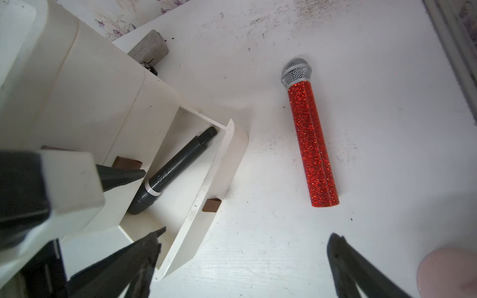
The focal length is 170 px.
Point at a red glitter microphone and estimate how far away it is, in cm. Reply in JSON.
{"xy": [312, 144], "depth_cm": 25.6}
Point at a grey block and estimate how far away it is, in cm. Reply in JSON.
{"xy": [149, 48], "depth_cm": 43.8}
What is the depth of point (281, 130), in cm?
31.3
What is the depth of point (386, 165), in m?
0.25
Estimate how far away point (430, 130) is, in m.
0.24
